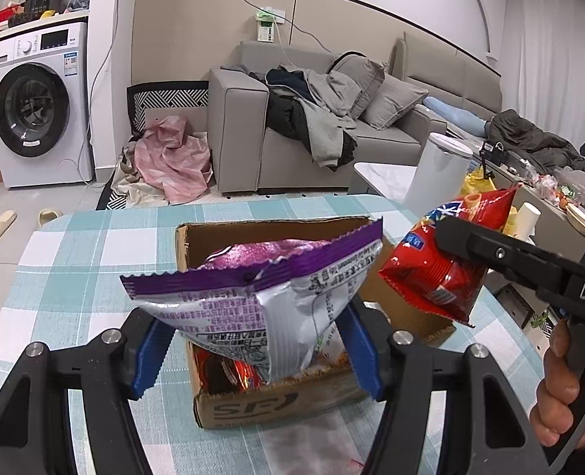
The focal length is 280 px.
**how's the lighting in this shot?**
Bright and fairly even, with shiny highlights on the packets.

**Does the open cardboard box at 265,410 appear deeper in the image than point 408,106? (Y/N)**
N

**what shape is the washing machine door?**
Round

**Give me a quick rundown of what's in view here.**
A brown open box with shiny packets in and above it sits on a table with a pale blue checked cover, with black gripper parts in the foreground. A red shiny packet and a hand are on the right. Behind are a grey sofa with cushions and clothes on it, and a white washing machine on the left.

